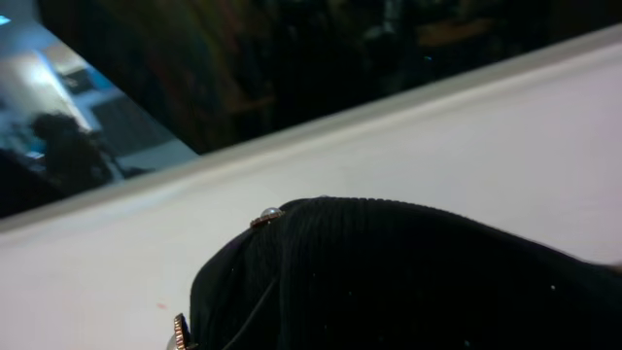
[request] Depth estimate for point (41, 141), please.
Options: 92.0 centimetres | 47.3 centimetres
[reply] 47.3 centimetres
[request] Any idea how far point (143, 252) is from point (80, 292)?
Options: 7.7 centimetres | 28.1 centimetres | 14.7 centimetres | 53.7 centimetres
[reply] 14.7 centimetres
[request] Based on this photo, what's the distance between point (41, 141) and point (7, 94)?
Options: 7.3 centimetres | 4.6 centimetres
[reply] 7.3 centimetres
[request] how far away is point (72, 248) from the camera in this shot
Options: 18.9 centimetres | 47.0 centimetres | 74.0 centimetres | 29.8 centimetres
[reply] 47.0 centimetres
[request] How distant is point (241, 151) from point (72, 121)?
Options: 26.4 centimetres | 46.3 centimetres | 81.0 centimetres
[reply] 26.4 centimetres
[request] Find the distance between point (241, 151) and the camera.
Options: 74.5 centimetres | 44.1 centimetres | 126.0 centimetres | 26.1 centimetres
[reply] 44.1 centimetres
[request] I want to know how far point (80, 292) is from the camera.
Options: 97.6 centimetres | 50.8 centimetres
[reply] 50.8 centimetres
